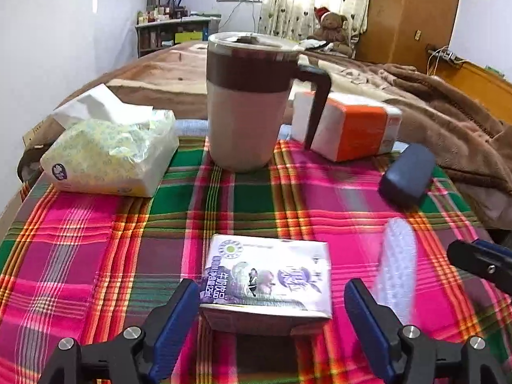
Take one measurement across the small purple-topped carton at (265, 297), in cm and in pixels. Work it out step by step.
True size ≈ 5.7 cm
Opposite edges: (263, 334), (269, 238)
Size in the image = √((269 − 263)² + (334 − 238)²) = 96 px
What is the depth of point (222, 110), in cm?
20.7
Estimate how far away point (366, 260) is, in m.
0.19
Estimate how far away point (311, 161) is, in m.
0.28
